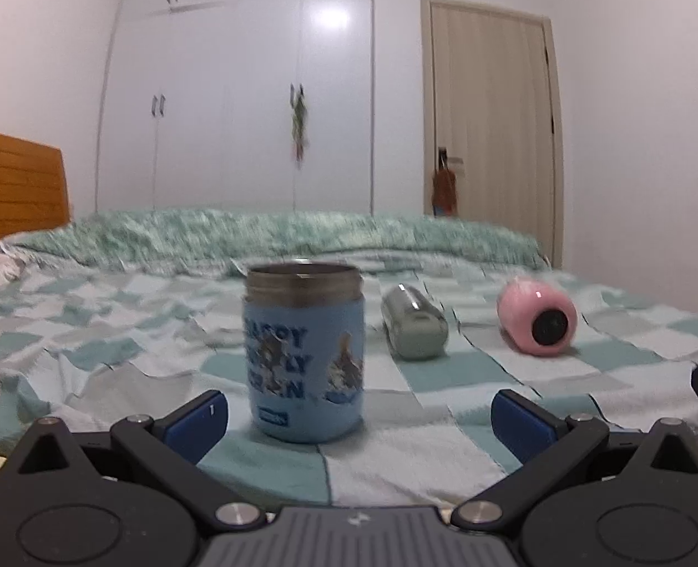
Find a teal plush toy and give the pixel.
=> No teal plush toy visible.
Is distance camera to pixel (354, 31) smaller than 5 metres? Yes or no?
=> Yes.
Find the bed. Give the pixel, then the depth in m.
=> (418, 470), 0.22 metres
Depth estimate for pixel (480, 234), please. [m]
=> 1.23
